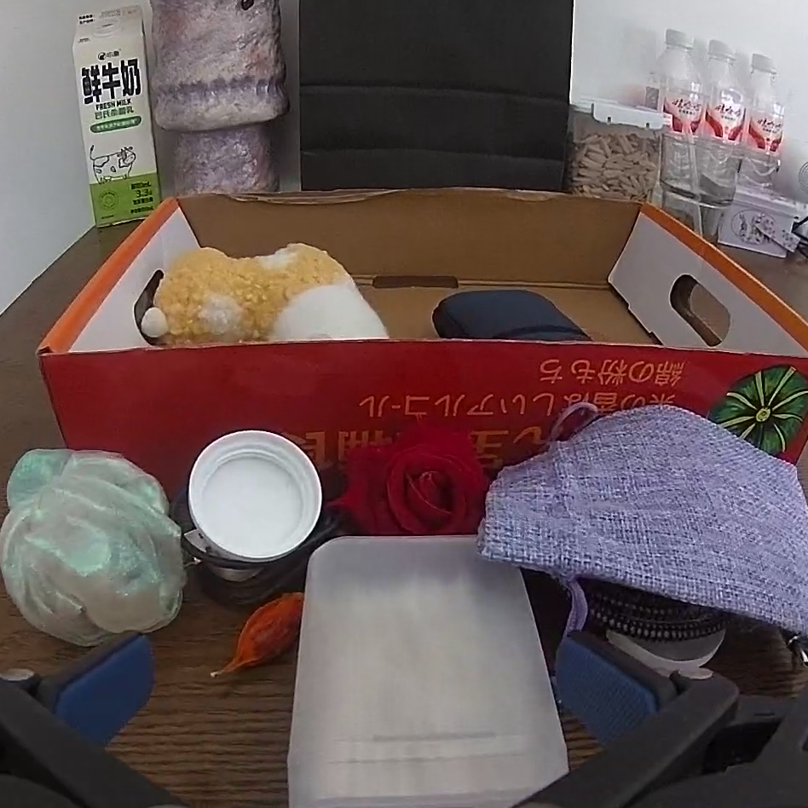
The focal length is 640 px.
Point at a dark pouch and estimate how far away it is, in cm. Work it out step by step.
Location: (507, 314)
Endpoints: (432, 313), (567, 316)
Apparent span = √((567 - 432)² + (316 - 313)²) = 135 px
Real span ≈ 7.4 cm
Depth = focal length × real span / apparent span = 640 × 7.4 / 135 = 35.1 cm
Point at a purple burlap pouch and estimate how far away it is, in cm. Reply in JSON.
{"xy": [660, 515], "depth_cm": 17.3}
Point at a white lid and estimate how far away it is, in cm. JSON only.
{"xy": [256, 498], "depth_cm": 19.7}
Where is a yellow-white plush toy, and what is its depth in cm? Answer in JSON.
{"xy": [260, 302], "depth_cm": 29.9}
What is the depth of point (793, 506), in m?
0.197
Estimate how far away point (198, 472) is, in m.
0.192
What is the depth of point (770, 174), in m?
0.587
